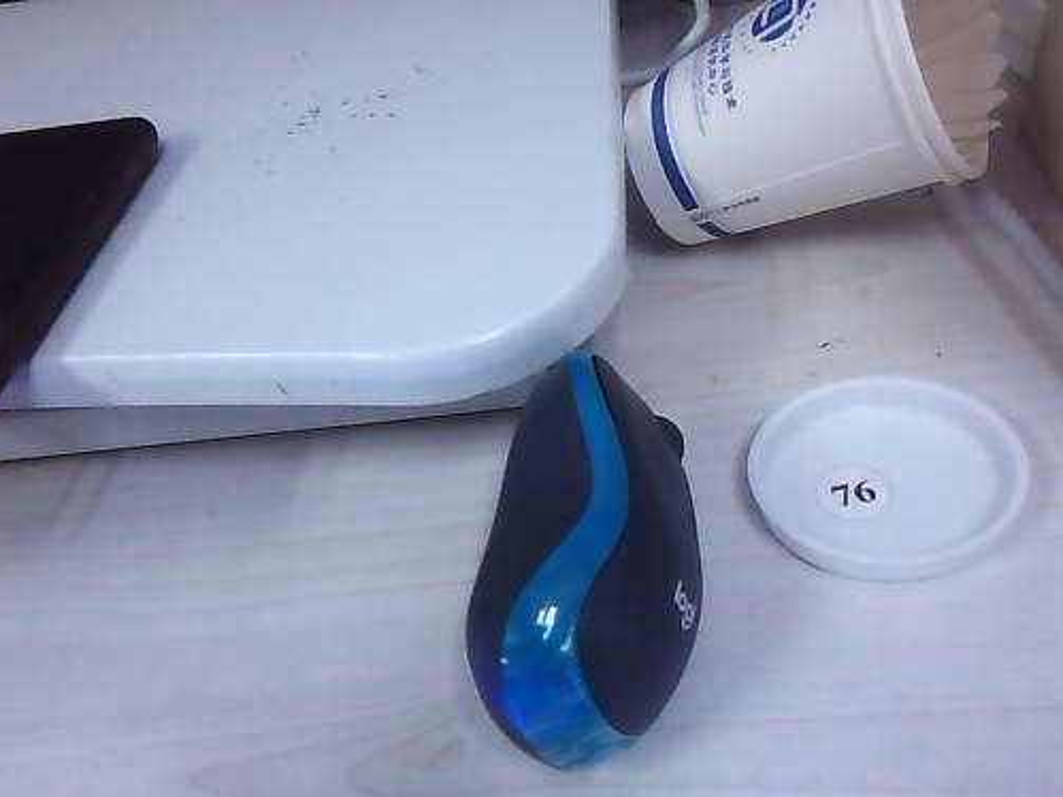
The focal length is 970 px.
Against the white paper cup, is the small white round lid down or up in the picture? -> down
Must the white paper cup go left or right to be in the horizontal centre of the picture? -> left
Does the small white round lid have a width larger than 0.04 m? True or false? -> true
